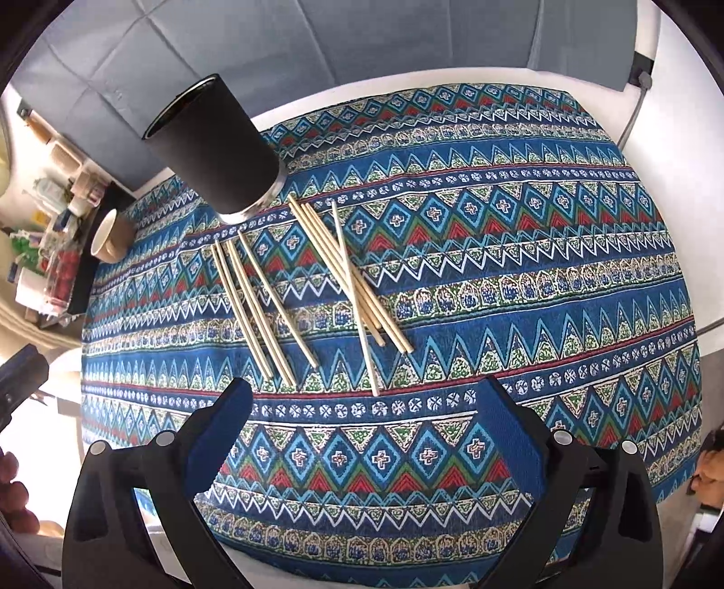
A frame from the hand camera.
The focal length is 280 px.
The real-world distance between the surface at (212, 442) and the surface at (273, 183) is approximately 27.1 cm.
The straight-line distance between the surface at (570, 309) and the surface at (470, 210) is 11.6 cm.
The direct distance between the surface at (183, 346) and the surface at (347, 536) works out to 24.1 cm.
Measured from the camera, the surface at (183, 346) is 25.2 cm away.
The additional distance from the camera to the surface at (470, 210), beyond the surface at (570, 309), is 4.9 cm.
